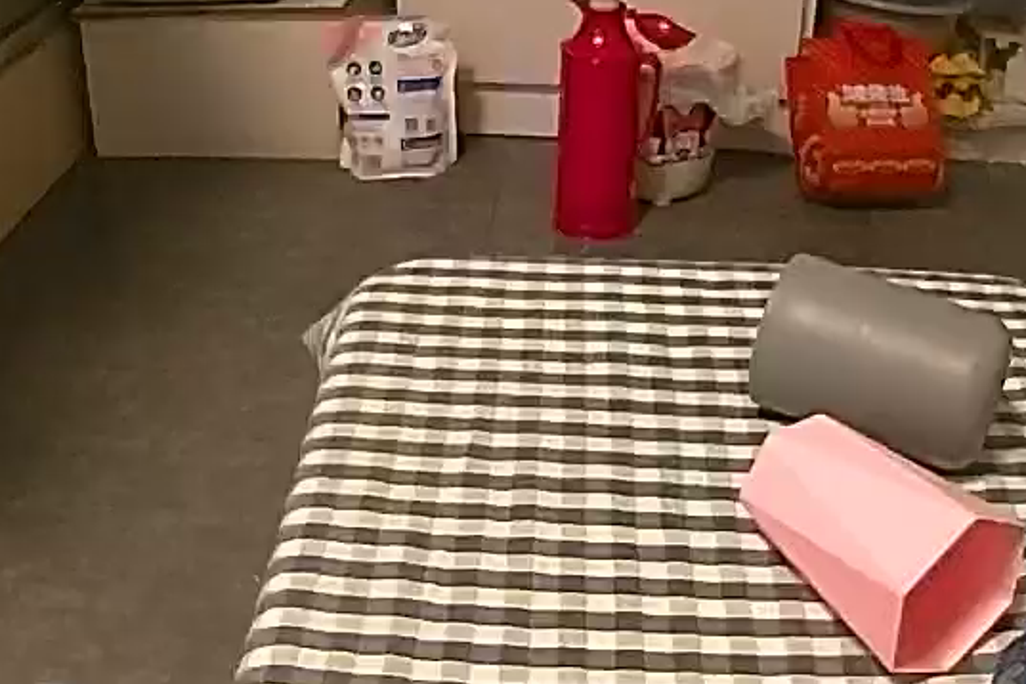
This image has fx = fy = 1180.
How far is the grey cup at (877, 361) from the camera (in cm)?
50.1
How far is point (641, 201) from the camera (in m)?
1.866
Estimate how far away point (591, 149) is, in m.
1.697
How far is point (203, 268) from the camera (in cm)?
164.8
